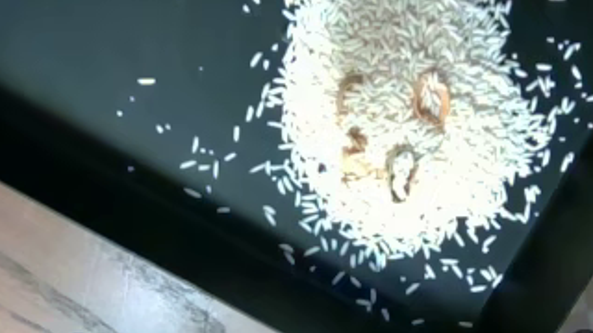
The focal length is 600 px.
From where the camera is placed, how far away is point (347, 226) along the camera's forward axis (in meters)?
0.245

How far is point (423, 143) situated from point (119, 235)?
0.116 metres

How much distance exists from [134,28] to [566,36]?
17.0 centimetres

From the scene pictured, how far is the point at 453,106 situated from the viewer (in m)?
0.228

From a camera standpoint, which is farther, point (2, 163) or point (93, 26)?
point (93, 26)

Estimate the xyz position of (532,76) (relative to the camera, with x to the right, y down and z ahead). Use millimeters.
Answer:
(94, -36, 233)

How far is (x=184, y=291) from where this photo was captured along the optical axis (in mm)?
258

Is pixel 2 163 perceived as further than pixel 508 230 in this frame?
No

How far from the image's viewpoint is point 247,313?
8.24 inches

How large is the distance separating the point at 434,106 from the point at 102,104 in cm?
13.1

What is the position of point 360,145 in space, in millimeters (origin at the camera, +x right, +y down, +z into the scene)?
(25, -8, 230)

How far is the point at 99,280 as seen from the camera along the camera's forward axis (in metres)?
0.259

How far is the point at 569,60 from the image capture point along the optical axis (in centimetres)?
23.1

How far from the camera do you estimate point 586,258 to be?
0.211m

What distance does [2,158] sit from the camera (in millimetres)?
225

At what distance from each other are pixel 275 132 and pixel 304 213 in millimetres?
35

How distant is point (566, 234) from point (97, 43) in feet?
0.649

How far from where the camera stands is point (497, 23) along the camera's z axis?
23.0 cm

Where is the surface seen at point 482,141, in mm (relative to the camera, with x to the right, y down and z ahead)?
(73, -10, 233)

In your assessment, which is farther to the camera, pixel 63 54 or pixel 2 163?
pixel 63 54

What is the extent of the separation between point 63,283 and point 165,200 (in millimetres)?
59
